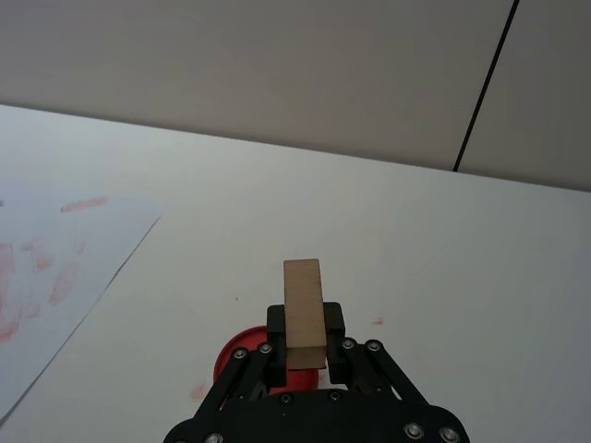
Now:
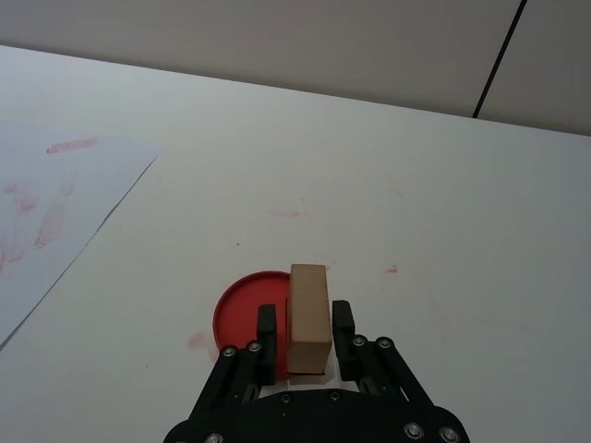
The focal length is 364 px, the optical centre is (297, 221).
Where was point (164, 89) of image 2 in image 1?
[169, 148]
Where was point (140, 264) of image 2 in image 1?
[146, 319]
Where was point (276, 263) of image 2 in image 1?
hidden
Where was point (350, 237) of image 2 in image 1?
[340, 291]
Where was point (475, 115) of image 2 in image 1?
[455, 169]
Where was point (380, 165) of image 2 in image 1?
[368, 220]
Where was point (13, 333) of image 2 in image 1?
[27, 389]
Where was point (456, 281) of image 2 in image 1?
[438, 332]
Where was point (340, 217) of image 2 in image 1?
[330, 271]
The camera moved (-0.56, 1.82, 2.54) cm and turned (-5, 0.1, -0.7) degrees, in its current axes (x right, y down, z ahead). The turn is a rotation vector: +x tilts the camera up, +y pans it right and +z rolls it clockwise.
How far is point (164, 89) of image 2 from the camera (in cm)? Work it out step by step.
Same point in image 1: (169, 148)
Lens distortion: small
Without the rotation = (169, 148) rotated by (5, -0.1, 0.7) degrees = (167, 113)
Parallax in y = 113 - 89 = 24 px
Pixels from centre = 113 - 221 = -108 px
Depth = (focal length * move down - pixels from centre * move ahead) / parallax = (364 * 1.82 - (-108) * 2.54) / 24 = (662.48 - (-274.32)) / 24 = 936.8 / 24 = 39.0 cm
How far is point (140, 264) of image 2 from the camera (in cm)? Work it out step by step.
Same point in image 1: (146, 319)
Lens distortion: small
Without the rotation = (146, 319) rotated by (5, -0.1, 0.7) degrees = (147, 284)
Parallax in y = 284 - 264 = 20 px
Pixels from centre = 284 - 221 = 63 px
Depth = (focal length * move down - pixels from centre * move ahead) / parallax = (364 * 1.82 - 63 * 2.54) / 20 = (662.48 - 160.02) / 20 = 502.46 / 20 = 25.1 cm
